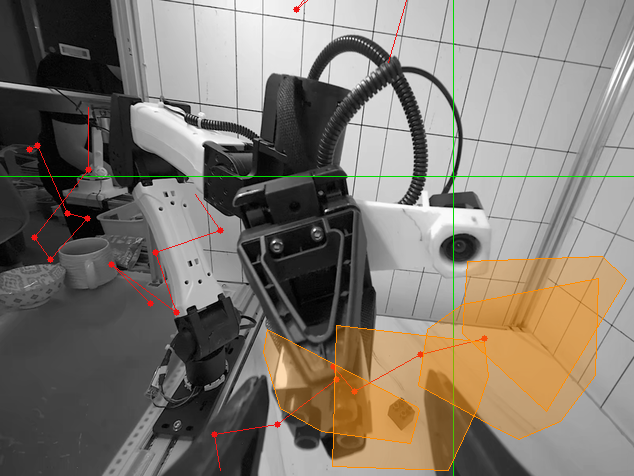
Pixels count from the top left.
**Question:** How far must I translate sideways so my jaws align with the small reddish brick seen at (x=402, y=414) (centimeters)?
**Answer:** right: 9.5 centimetres

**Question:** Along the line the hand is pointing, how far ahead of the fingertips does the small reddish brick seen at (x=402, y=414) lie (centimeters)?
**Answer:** ~22.2 centimetres

